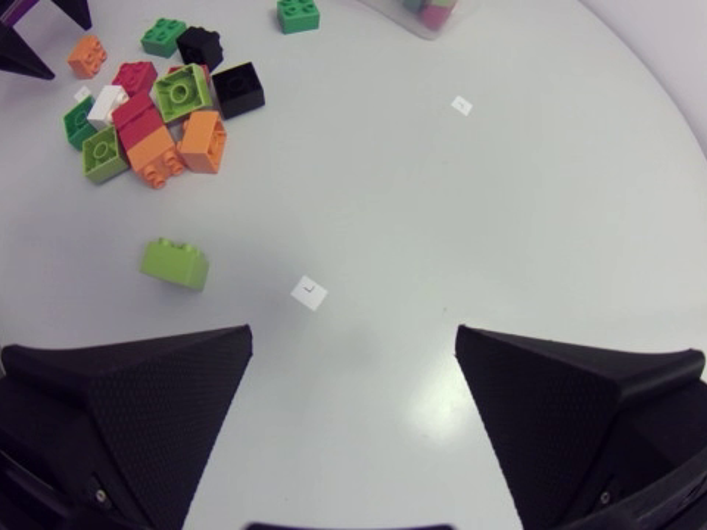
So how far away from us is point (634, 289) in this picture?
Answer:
approx. 9.8 inches
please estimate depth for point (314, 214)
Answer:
approx. 8.5 inches
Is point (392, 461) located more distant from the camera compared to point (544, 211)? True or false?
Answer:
false
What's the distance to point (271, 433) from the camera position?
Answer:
approx. 7.4 inches
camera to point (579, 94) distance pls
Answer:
approx. 11.1 inches
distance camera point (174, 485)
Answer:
approx. 2.4 inches
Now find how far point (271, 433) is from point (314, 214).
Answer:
approx. 5.7 inches
